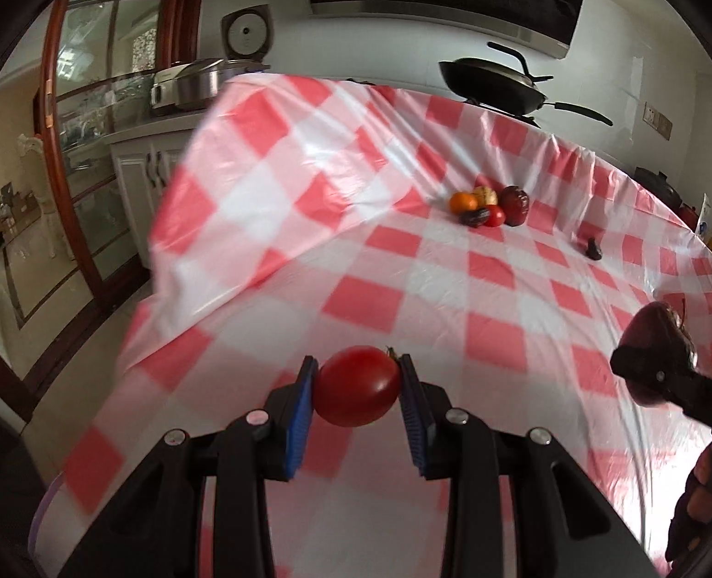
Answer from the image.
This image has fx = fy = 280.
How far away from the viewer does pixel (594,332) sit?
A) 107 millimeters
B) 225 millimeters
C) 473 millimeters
B)
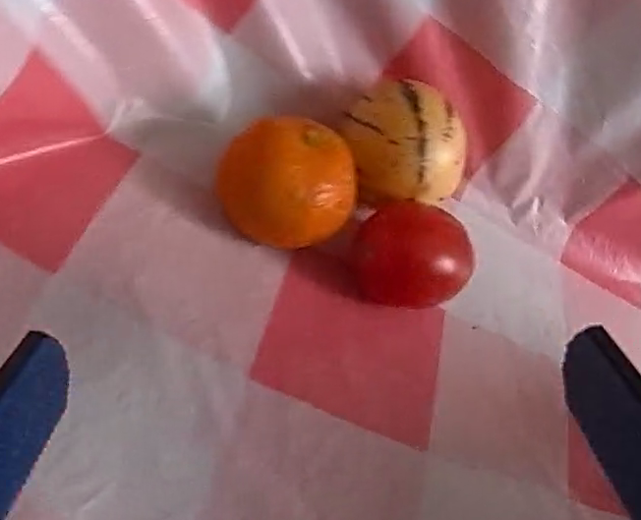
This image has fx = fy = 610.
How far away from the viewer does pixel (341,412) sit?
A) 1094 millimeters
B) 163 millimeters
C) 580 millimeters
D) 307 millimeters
B)
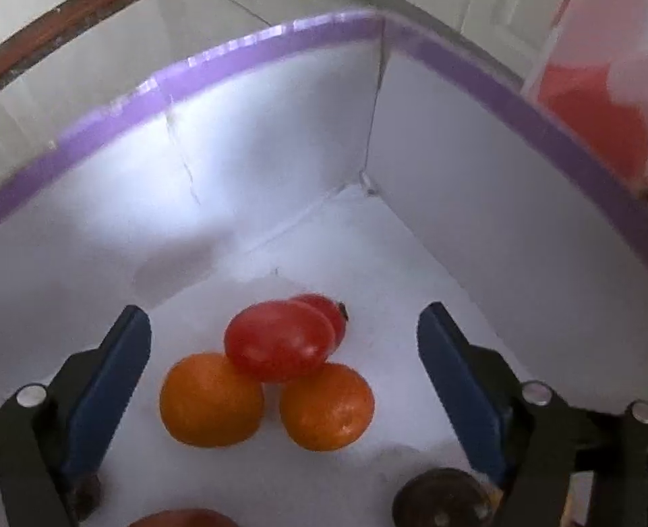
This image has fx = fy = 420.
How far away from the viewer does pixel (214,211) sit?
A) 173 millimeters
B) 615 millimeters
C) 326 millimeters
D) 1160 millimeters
A)
